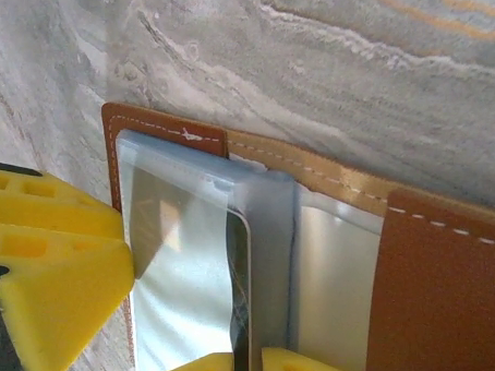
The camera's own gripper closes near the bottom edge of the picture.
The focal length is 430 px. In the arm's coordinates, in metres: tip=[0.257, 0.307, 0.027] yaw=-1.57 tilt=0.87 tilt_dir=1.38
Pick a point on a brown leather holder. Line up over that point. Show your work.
Brown leather holder: at (480, 311)
Going straight down, the gripper lands at: (248, 370)
Error right in the image ≈ 0.042 m
Error up in the image ≈ 0.030 m
Image right, in the arm's axes = (cos(yaw), sin(yaw)) = (cos(-1.57), sin(-1.57)) = (0.001, -1.000)
Image up, in the arm's axes = (-sin(yaw), cos(yaw)) = (1.000, 0.001)
Move = error right × image right + error up × image up = 0.042 × (0.001, -1.000) + 0.030 × (1.000, 0.001) = (0.030, -0.042) m
Target = tip + move = (0.257, 0.307) + (0.030, -0.042) = (0.287, 0.265) m
Distance to move = √(0.030² + (-0.042)²) = 0.052 m
Already lined up (within 0.02 m)? 0.052 ≥ 0.02, so no
